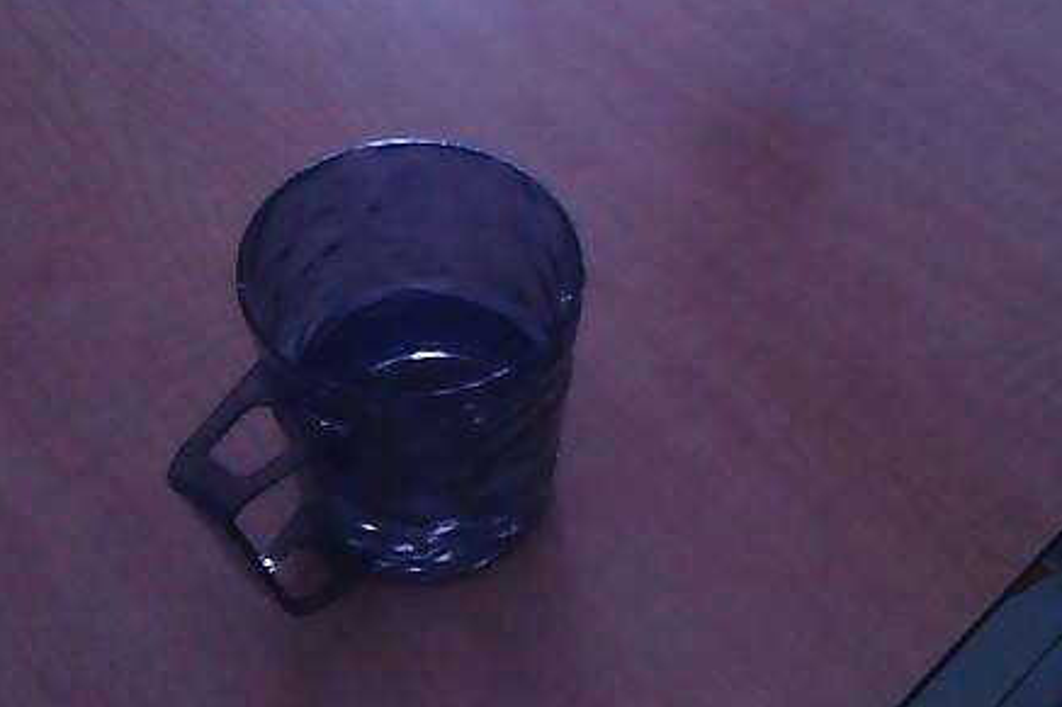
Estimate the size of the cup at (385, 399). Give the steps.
Physical size ≈ 13.0 cm
Edge pixels: (320, 606), (465, 145)
Size in pixels = √((465 - 320)² + (606 - 145)²) = 483 px
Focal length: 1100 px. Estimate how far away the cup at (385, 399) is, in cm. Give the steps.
Distance = focal length · physical size / size in pixels = 1100 · 13.0 / 483 = 29.6 cm
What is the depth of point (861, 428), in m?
0.350
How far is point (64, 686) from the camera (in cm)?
28.0
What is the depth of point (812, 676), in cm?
30.0
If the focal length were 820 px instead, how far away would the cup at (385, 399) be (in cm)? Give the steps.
Distance = focal length · physical size / size in pixels = 820 · 13.0 / 483 = 22.1 cm
